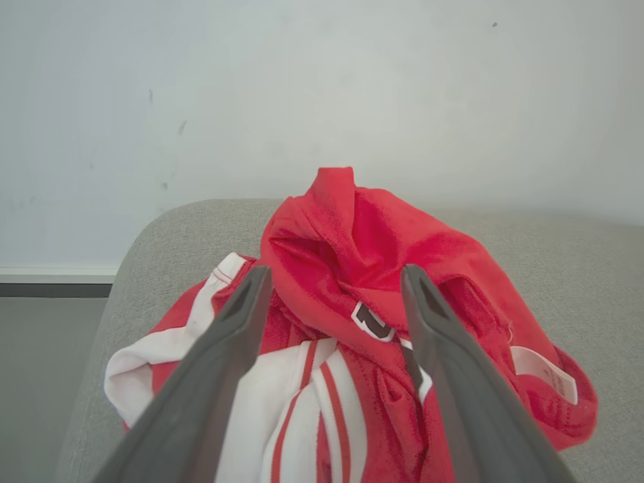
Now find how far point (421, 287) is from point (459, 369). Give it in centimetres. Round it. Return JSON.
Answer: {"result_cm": 3}
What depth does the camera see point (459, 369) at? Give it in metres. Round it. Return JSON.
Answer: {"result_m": 0.07}
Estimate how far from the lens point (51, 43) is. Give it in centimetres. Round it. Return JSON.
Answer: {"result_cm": 36}
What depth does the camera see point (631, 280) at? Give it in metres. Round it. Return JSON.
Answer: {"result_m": 0.32}
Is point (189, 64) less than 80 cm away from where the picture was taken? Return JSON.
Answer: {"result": true}
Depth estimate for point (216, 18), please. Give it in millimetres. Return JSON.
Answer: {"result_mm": 354}
